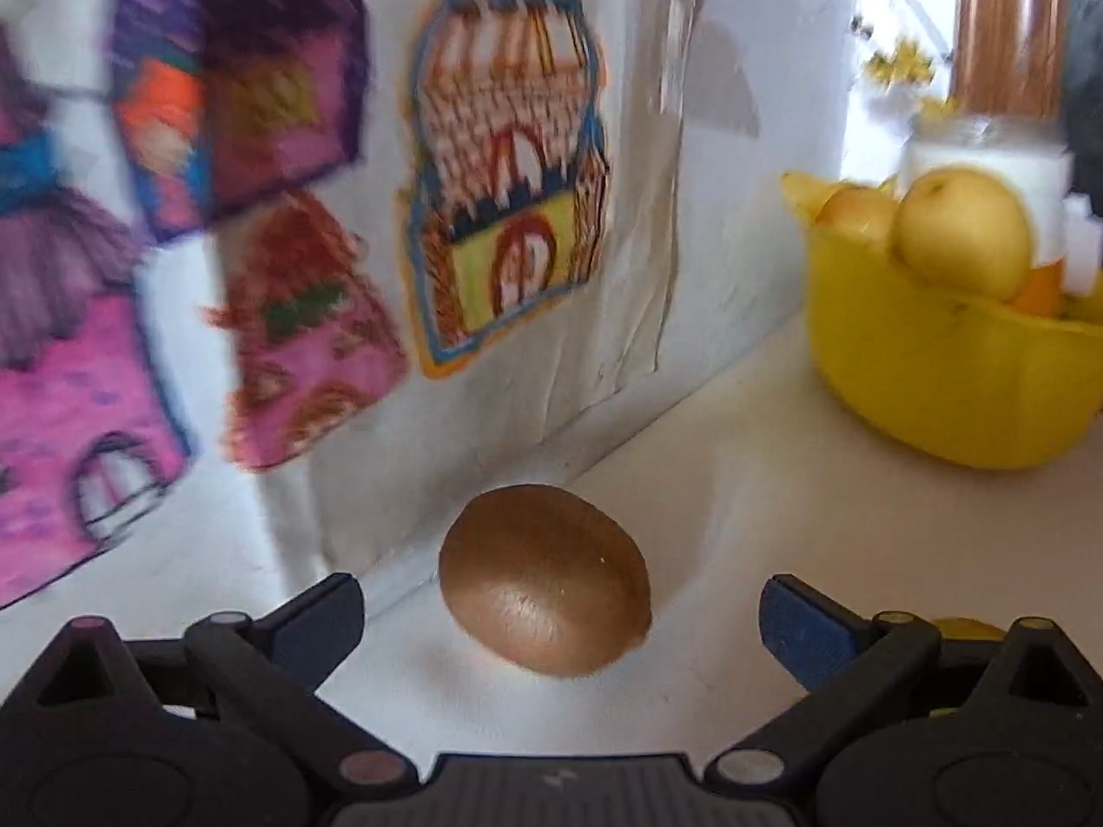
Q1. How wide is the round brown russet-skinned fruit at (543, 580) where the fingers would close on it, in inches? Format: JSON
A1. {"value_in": 2.5}

